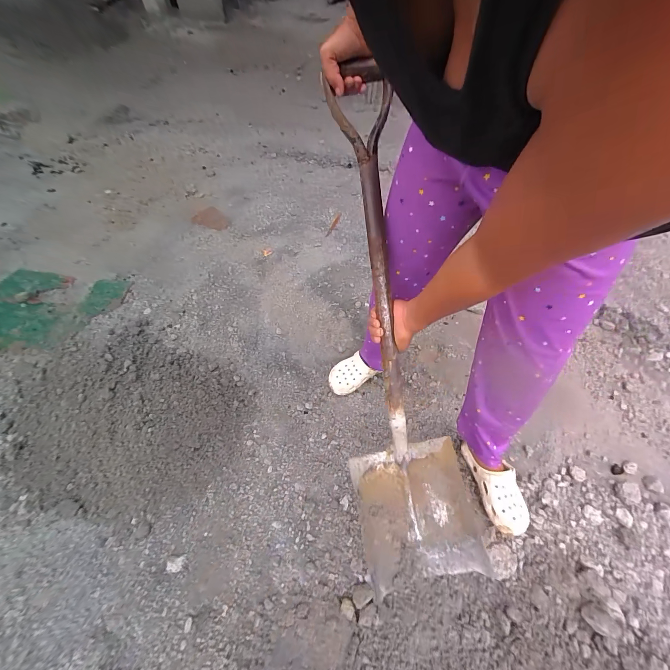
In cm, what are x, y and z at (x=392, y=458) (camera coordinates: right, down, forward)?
(12.1, 26.2, 62.6)

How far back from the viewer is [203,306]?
117.1cm

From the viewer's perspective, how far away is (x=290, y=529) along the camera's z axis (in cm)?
76.0

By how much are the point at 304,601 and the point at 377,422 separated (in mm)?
466

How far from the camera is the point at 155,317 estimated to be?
1.146 metres

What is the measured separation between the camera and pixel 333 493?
79.3 centimetres

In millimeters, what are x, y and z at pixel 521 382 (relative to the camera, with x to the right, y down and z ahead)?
(353, 91, 560)

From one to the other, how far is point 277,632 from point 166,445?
0.509 m

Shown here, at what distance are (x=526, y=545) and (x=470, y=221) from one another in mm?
815

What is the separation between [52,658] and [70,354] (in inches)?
32.91

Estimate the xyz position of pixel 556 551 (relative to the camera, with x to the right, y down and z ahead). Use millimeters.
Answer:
(569, 556, 761)

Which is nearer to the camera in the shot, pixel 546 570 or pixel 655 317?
pixel 546 570

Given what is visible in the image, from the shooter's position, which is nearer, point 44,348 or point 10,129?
point 44,348

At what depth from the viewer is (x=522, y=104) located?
15.2cm

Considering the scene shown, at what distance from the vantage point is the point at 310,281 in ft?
4.117

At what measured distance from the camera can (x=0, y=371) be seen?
1062mm

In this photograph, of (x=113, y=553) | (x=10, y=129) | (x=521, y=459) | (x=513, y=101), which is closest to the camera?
(x=513, y=101)

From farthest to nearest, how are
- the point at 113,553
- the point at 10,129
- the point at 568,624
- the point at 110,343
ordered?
the point at 10,129
the point at 110,343
the point at 113,553
the point at 568,624

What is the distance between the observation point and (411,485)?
0.627 metres

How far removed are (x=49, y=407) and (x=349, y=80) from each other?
3.995 ft

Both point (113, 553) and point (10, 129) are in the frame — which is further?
point (10, 129)

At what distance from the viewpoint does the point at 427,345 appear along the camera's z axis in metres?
1.098

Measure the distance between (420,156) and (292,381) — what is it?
0.757 m
